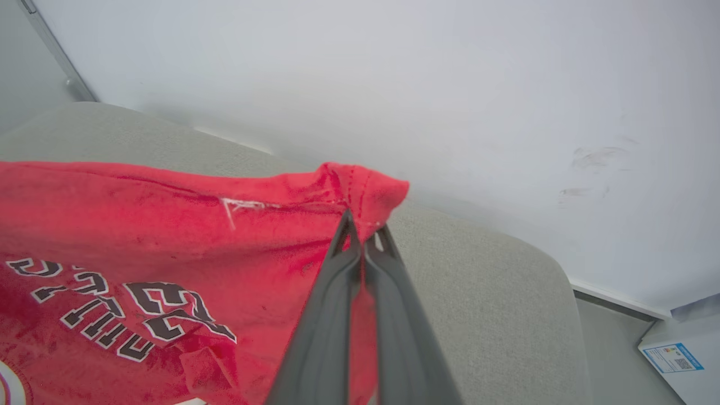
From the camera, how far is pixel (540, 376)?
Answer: 35.0 cm
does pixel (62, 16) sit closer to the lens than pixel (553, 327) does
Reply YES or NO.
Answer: NO
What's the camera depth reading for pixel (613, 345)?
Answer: 74.2 cm
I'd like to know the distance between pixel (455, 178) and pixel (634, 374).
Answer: 75.2 cm
